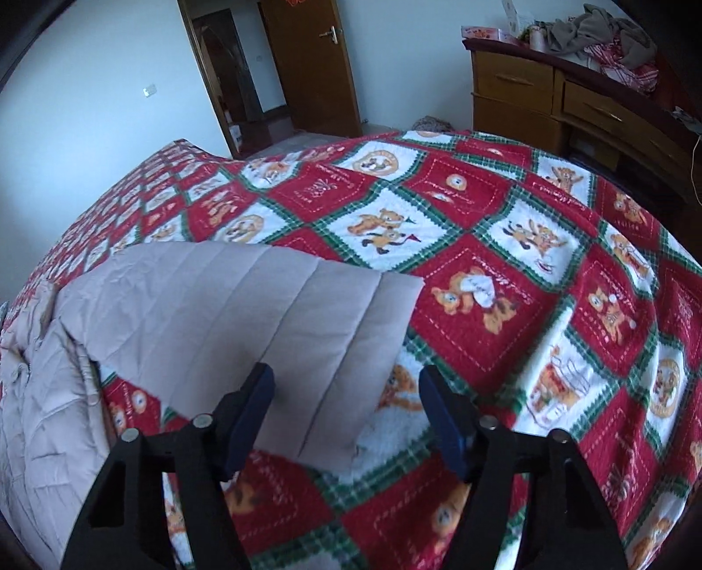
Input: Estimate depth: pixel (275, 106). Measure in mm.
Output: 3291 millimeters
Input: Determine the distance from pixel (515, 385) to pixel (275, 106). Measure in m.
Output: 4.570 meters
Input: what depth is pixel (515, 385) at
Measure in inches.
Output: 4.4 inches
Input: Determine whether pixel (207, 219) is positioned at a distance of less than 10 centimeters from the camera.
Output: no
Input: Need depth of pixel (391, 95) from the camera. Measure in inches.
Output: 57.4 inches
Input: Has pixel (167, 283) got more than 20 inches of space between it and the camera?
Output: no
